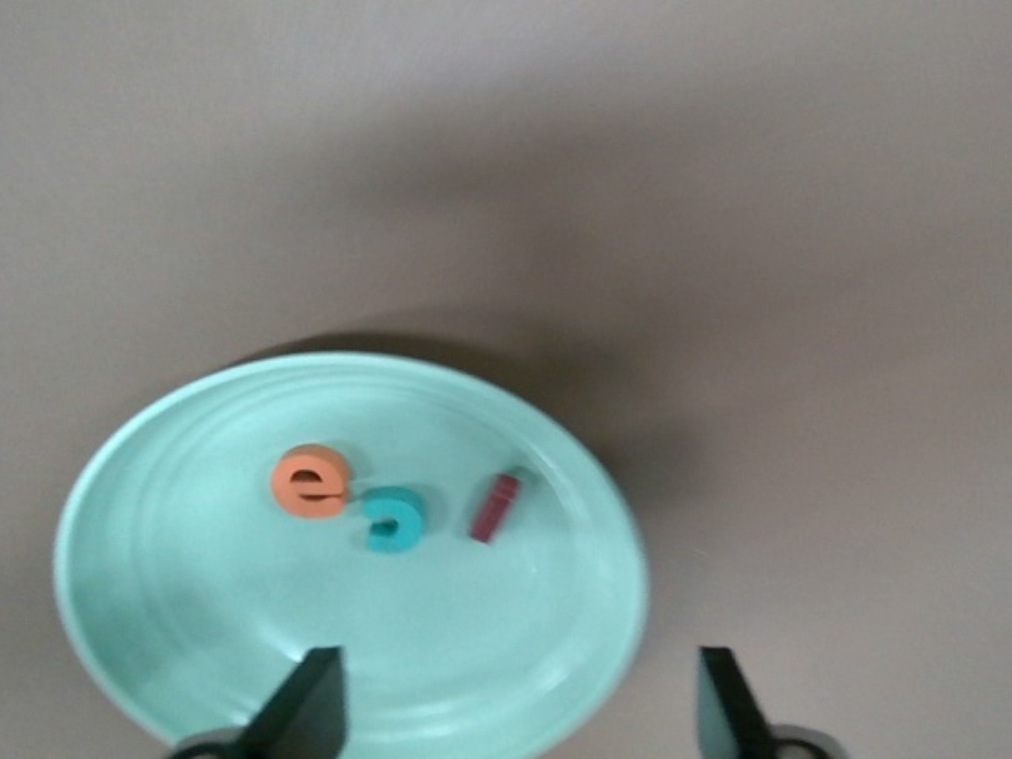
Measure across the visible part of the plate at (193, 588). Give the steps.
True span ~ 19.4 cm
Opposite edges: (77, 480), (630, 658)
Span in pixels = sqrt((630 - 77)**2 + (658 - 480)**2) = 581 px
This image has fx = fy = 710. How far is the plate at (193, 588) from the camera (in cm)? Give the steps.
Depth = focal length * true span / span in pixels = 710 * 19.4 / 581 = 23.7 cm
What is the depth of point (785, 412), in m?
0.257
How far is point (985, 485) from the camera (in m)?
0.283
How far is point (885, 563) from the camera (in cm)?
29.6
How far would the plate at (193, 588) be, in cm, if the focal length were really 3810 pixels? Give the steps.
Depth = focal length * true span / span in pixels = 3810 * 19.4 / 581 = 127.2 cm
